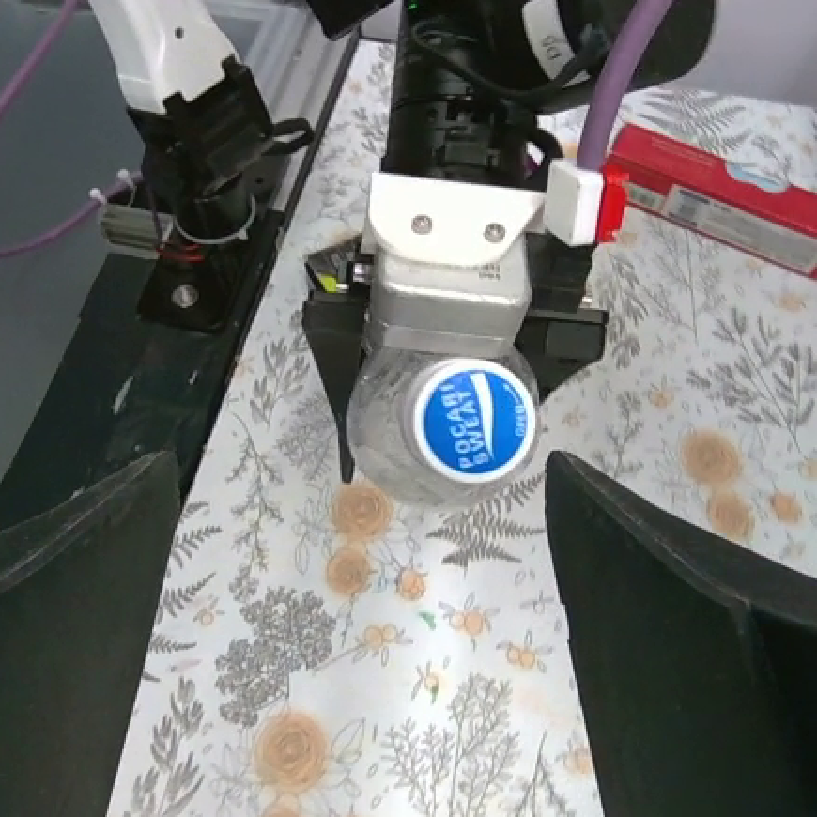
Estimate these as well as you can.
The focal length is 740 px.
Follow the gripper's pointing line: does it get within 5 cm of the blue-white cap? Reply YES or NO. YES
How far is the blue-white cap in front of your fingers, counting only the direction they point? 2.6 cm or so.
